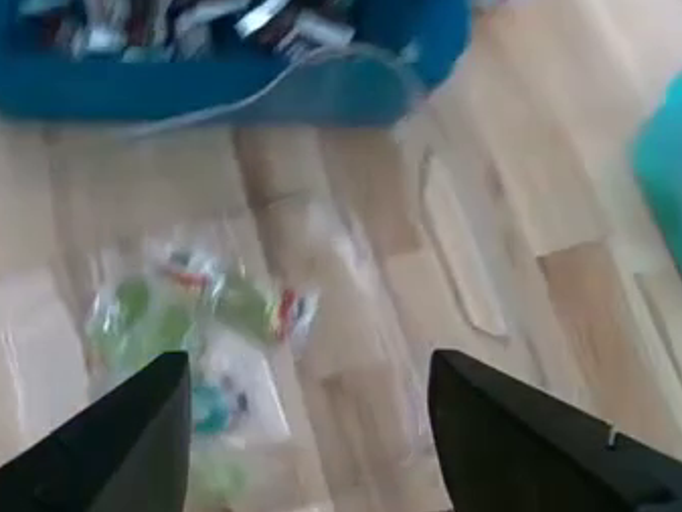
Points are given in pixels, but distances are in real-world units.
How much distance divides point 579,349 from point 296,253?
144 mm

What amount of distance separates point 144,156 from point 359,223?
0.389 feet

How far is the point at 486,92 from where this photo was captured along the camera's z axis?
1.225 feet

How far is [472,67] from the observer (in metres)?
0.377

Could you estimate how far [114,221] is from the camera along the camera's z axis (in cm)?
32.7

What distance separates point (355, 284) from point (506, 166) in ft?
0.344

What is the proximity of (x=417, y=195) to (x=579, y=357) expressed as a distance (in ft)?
0.364

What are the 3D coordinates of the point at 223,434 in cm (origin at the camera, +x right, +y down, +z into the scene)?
(-5.5, 8.3, 29.9)

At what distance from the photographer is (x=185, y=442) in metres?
0.094

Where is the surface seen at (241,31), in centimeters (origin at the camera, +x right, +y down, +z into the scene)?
(-5.2, -11.7, 33.9)

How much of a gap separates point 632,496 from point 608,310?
295 mm

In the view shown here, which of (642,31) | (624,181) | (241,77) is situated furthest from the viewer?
(642,31)

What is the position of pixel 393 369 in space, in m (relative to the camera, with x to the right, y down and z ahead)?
(0.024, 0.054, 0.319)

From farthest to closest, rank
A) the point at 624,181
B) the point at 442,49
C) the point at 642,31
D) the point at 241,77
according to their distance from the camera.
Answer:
the point at 642,31
the point at 624,181
the point at 442,49
the point at 241,77

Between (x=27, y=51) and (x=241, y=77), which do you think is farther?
(x=27, y=51)

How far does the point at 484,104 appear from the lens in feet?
1.217

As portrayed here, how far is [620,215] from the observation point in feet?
1.173

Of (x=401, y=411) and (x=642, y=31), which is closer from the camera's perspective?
(x=401, y=411)

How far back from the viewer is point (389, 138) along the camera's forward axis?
1.176 feet

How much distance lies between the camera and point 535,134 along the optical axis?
0.368 metres

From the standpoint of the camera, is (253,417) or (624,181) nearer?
(253,417)

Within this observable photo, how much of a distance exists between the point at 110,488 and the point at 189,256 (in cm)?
27.0

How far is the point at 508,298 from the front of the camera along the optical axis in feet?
1.104
